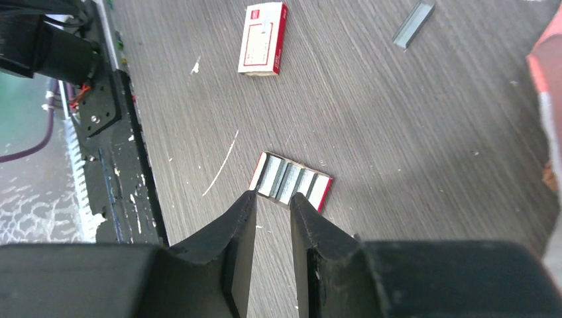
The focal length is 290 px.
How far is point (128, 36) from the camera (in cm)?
38.1
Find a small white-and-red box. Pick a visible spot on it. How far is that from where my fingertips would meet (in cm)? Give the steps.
Where the fingertips would meet: pixel (271, 197), depth ≈ 14.9 cm
Small white-and-red box: pixel (266, 14), depth ≈ 27.5 cm
Forward = object depth − fingertip depth = 27.5 − 14.9 = 12.6 cm
Right of the fingertips ≈ -0.8 cm
Down from the fingertips ≈ -16.1 cm
Total distance = √(forward² + right² + down²) = √(12.6² + (-0.8)² + (-16.1)²) = 20.5 cm
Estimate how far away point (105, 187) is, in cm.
36.8
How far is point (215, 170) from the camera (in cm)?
30.0
